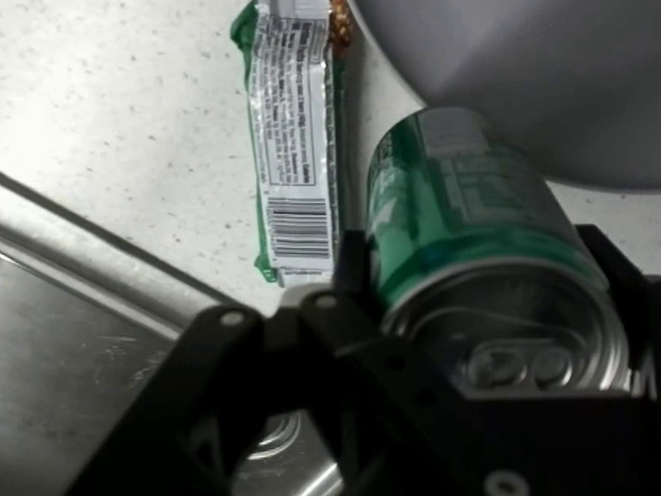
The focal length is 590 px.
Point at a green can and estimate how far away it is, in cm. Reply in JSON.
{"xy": [488, 279], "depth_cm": 12.5}
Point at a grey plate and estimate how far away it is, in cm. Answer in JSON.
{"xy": [650, 38], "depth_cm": 23.1}
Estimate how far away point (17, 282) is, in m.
0.462
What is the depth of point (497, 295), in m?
0.127
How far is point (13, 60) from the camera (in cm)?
25.3
